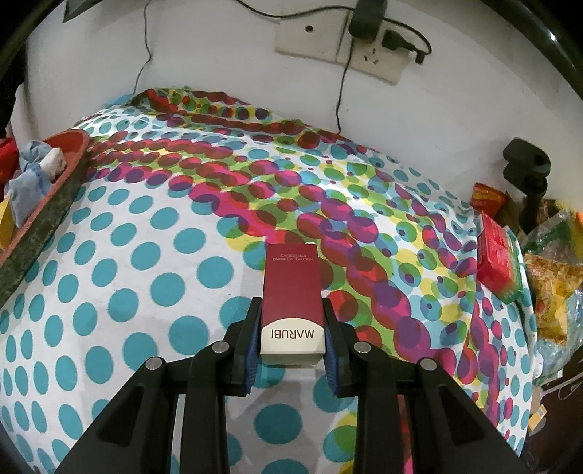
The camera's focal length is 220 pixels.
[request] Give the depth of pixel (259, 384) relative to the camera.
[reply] around 102 millimetres
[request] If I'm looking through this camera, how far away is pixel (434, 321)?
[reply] around 141 millimetres
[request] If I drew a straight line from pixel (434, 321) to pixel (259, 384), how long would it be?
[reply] around 134 millimetres
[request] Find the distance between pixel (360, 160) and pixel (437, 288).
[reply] around 165 millimetres
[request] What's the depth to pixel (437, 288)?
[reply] around 162 millimetres
